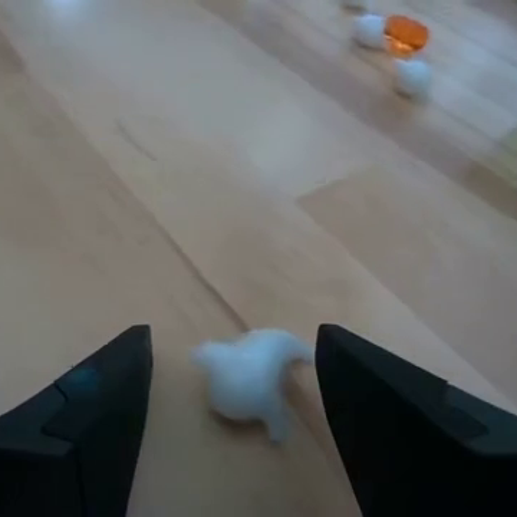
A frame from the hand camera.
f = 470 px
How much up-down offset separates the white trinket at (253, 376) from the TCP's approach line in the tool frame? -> 0.8 cm down
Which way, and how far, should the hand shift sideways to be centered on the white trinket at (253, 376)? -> 0.3 cm right
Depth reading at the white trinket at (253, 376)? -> 10.9 cm
